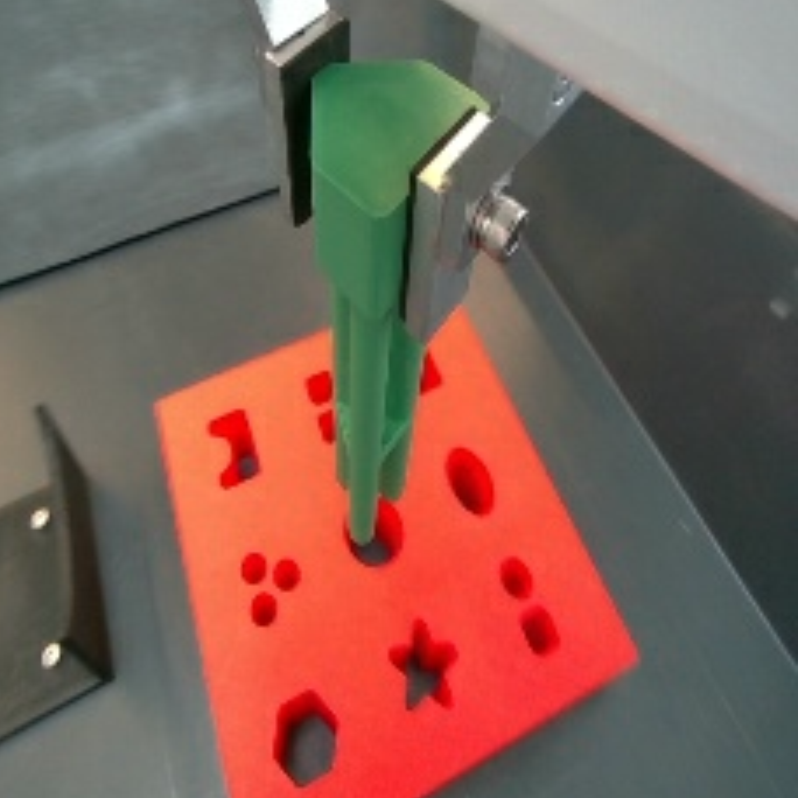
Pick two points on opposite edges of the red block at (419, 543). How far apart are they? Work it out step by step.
True size ~ 22.7 cm
Edge pixels: (200, 638), (550, 487)
Apparent size = sqrt((550 - 200)**2 + (638 - 487)**2) = 381 px
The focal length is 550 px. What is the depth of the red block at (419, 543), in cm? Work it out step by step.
Depth = focal length * true size / apparent size = 550 * 22.7 / 381 = 32.8 cm
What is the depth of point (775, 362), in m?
0.321
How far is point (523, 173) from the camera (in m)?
0.502
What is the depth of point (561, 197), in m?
0.459
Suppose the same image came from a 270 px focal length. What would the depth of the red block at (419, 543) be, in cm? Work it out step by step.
Depth = focal length * true size / apparent size = 270 * 22.7 / 381 = 16.1 cm
